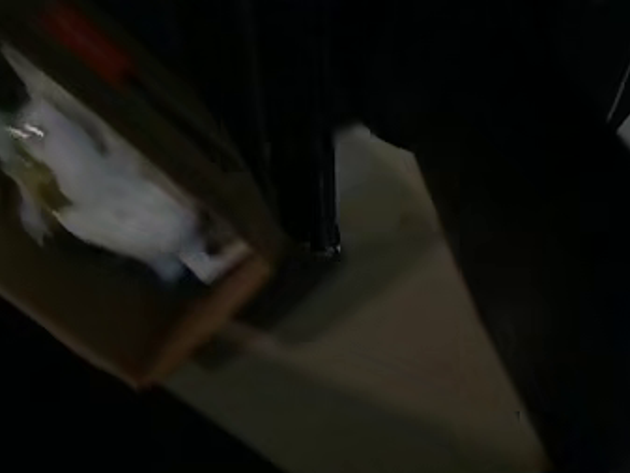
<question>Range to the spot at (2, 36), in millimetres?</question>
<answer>about 700 mm</answer>
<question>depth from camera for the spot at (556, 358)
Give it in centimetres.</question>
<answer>about 8.6 cm</answer>
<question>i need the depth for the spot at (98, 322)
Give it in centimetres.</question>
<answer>about 92.4 cm</answer>
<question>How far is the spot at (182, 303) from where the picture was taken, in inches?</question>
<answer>about 38.4 in</answer>
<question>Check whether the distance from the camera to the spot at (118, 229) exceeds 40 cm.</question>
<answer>yes</answer>
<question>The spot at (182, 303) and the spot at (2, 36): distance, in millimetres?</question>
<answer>about 399 mm</answer>
